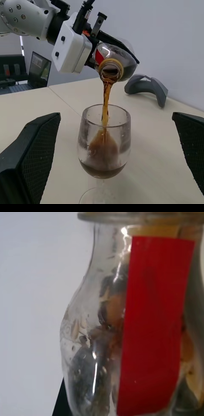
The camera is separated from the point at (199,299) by 16.5 cm.
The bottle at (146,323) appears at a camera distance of 10.5 cm.
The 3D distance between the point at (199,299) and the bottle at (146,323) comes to 9.5 cm.
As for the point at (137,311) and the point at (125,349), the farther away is the point at (137,311).
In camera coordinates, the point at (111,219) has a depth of 13.8 cm.
